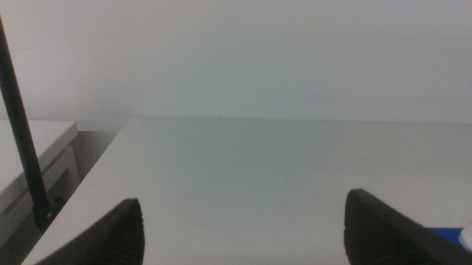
**Horizontal alignment with the thin black rod seen at (26, 147) requires moving which way, left or right?**
Left.

**How far ahead, along the approach direction, is the thin black rod seen at (26, 147) from the gripper fingers, in cm?**
30.4 centimeters.

